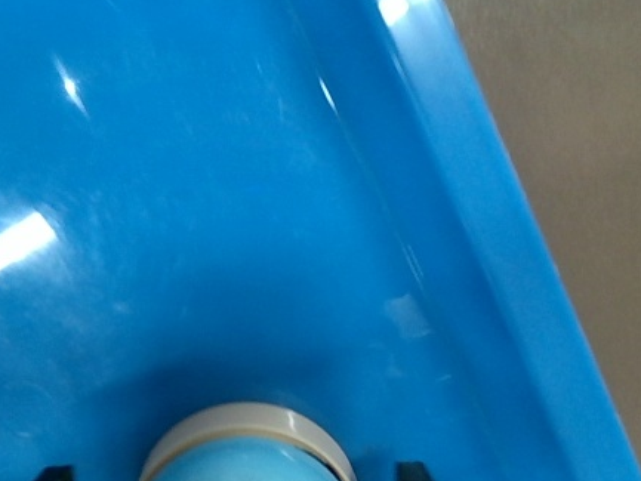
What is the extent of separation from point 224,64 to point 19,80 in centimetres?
5.2

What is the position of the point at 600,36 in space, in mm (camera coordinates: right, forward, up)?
(71, 154, 52)

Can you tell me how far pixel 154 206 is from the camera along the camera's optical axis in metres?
0.147

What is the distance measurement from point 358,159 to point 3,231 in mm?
95

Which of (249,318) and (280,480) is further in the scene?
(249,318)

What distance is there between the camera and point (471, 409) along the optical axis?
0.158 meters

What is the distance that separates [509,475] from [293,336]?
0.232ft

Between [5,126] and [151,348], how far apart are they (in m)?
0.069

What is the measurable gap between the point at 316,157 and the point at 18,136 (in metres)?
0.077

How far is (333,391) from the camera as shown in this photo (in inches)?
6.19

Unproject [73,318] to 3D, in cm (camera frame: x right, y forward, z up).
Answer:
(-6.7, 14.9, -2.1)

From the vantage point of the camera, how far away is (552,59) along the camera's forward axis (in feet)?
0.503

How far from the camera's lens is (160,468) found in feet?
0.460

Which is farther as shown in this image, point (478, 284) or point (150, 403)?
point (150, 403)

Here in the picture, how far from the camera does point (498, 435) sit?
155 mm

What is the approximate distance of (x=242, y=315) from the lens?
15.3 cm

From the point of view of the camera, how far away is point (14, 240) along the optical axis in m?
0.145

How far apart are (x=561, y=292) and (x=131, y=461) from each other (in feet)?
0.397

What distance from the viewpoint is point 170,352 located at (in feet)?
0.501

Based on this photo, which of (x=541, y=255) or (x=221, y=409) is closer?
(x=541, y=255)

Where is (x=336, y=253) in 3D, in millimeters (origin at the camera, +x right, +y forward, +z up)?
(4, 152, -4)
